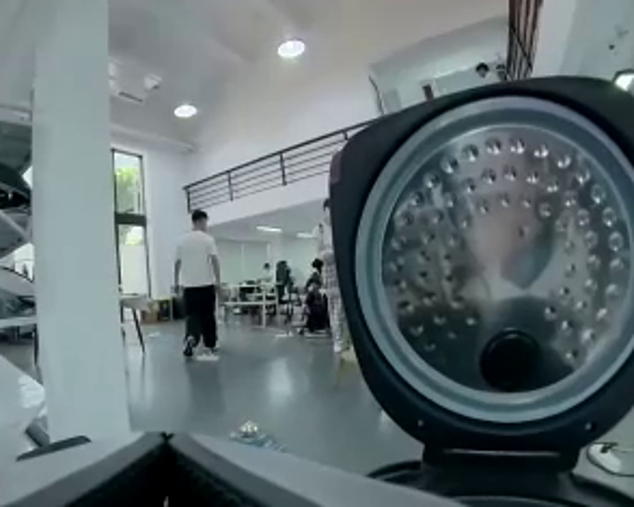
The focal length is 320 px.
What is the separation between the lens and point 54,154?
2.741ft

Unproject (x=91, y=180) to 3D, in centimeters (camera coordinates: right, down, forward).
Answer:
(-76.4, -28.0, 93.8)

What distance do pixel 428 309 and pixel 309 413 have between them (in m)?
2.02

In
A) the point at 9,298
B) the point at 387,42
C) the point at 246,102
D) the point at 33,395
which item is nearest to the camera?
the point at 9,298

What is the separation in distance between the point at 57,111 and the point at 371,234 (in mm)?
1198

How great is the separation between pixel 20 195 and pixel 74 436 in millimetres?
950

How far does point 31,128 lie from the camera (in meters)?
0.91

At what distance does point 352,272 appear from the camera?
0.28 m

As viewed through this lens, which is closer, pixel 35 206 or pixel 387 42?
pixel 35 206

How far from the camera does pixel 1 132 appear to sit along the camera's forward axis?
2.760 ft

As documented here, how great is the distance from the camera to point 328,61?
5960 mm

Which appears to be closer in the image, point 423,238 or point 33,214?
point 423,238

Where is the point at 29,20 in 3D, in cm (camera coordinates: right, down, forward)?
(-154.0, -151.5, 119.6)

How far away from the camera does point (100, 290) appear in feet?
3.03

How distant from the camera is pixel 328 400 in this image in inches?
88.62

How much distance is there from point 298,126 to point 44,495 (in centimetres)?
668.9

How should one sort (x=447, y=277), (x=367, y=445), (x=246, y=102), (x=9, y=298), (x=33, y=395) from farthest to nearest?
(x=246, y=102) > (x=367, y=445) > (x=33, y=395) > (x=9, y=298) > (x=447, y=277)

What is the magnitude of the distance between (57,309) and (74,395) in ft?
1.01

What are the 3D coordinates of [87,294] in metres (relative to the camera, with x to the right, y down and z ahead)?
(-0.744, 0.137, 0.882)

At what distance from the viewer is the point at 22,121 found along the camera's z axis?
2.858 ft

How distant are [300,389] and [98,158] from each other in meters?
2.15

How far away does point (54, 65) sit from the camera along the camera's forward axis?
33.28 inches

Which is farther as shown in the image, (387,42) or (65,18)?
(387,42)
